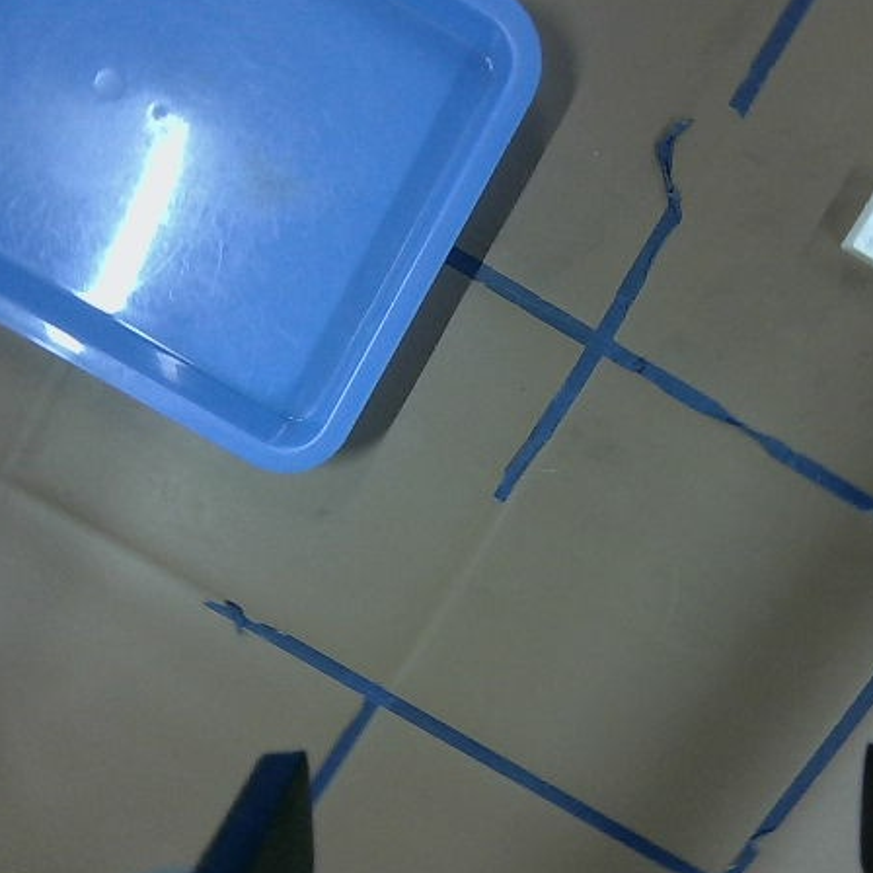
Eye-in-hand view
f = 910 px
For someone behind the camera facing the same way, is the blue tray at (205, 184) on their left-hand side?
yes
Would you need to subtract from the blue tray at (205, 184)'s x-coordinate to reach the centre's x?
no
